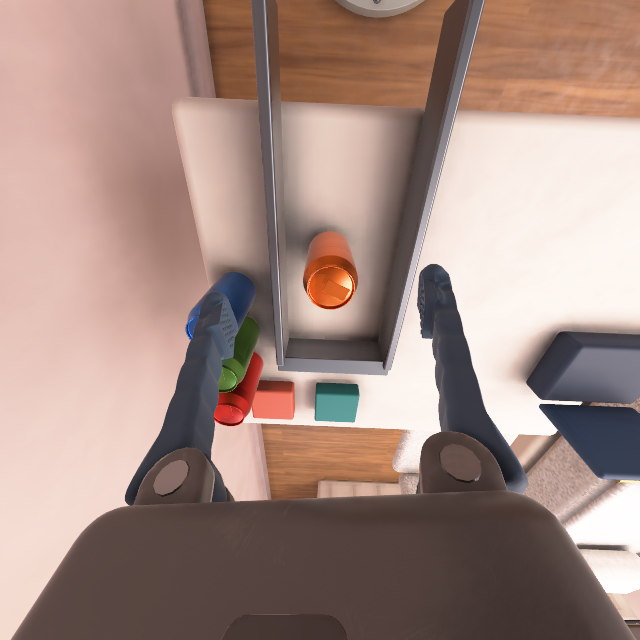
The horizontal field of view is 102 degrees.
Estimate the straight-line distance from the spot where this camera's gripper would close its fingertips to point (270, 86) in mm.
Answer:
190

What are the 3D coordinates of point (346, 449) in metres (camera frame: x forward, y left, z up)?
(2.005, -0.207, -1.010)

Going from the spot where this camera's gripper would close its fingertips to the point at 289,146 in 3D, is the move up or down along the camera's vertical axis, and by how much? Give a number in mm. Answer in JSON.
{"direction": "up", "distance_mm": 178}

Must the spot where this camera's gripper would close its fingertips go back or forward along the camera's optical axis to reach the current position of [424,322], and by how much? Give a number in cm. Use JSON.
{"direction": "back", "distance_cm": 3.7}

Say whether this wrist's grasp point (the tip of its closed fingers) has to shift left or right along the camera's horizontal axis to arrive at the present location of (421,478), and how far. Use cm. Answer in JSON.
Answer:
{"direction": "right", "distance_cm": 2.3}

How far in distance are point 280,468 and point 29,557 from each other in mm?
2006

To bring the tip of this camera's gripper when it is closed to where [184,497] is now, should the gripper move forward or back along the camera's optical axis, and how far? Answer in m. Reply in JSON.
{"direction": "back", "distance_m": 0.110}

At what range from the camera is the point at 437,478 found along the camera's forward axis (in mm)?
61

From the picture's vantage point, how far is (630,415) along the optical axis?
0.420 metres

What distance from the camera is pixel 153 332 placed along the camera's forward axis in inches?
25.81

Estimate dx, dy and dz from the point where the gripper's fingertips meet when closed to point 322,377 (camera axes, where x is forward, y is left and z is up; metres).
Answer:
(0.301, -0.003, -0.121)

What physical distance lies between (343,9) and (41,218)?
989 mm

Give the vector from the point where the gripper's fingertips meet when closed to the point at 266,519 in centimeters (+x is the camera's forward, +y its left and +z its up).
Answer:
(-12.6, 1.2, -5.4)

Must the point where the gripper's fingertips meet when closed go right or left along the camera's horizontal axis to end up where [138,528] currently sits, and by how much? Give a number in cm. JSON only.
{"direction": "left", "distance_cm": 3.9}

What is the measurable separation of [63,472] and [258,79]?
636 mm

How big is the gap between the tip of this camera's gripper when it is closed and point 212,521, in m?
0.138

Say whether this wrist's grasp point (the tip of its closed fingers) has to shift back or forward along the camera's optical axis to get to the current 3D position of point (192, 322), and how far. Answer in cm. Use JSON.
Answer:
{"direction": "forward", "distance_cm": 9.9}

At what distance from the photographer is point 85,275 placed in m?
0.459

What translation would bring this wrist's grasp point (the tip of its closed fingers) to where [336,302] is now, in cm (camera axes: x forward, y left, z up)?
(8.2, -1.5, 0.3)

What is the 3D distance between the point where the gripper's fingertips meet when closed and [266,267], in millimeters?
211
